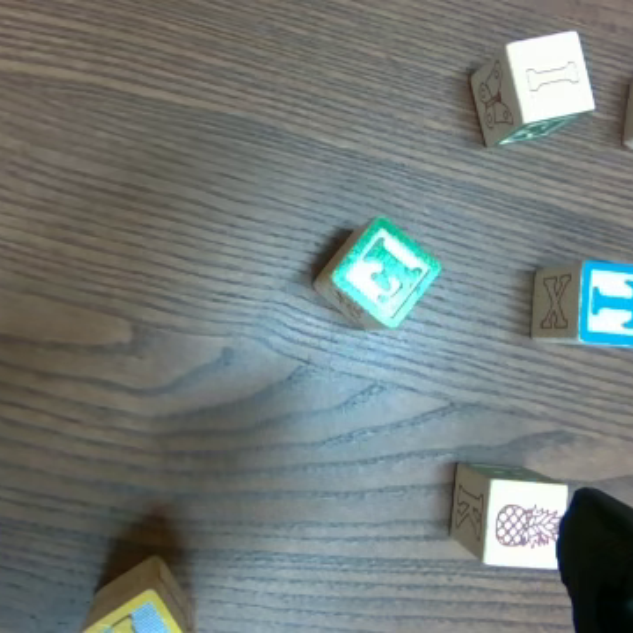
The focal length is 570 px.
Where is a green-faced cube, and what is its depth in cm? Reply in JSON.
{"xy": [378, 275], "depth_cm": 20.1}
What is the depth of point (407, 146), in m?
0.237
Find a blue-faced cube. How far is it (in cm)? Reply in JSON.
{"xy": [593, 296], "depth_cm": 21.0}
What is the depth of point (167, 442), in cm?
22.1
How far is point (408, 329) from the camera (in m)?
0.234
